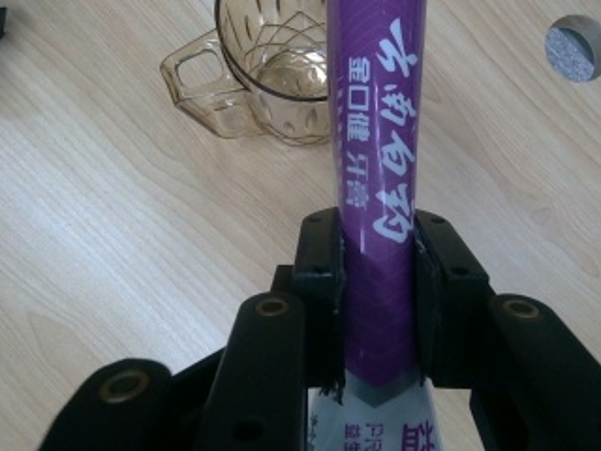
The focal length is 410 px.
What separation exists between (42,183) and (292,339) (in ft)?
0.858

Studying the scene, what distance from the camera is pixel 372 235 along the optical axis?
88 mm

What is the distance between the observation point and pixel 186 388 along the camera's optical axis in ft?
0.221

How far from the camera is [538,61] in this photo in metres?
0.274

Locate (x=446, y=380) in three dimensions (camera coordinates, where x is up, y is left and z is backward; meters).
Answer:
(-0.032, -0.030, -0.081)

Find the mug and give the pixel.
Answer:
(263, 72)

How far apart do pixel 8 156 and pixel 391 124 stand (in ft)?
0.901

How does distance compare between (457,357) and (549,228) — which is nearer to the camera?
(457,357)

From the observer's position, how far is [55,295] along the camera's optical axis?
0.866 ft

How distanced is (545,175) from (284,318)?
0.877ft

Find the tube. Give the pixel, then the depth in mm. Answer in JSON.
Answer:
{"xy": [376, 177], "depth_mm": 86}

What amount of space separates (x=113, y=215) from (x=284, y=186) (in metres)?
0.109

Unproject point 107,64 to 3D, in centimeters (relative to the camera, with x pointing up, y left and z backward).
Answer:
(10.4, 12.4, -27.3)

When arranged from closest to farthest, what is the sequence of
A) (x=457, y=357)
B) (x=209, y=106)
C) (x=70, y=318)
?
1. (x=457, y=357)
2. (x=209, y=106)
3. (x=70, y=318)

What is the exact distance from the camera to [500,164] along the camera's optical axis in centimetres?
27.0

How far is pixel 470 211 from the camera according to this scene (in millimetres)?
268

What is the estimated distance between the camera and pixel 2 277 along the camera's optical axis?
264mm

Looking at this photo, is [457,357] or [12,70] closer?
[457,357]

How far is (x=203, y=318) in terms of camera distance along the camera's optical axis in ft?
0.864
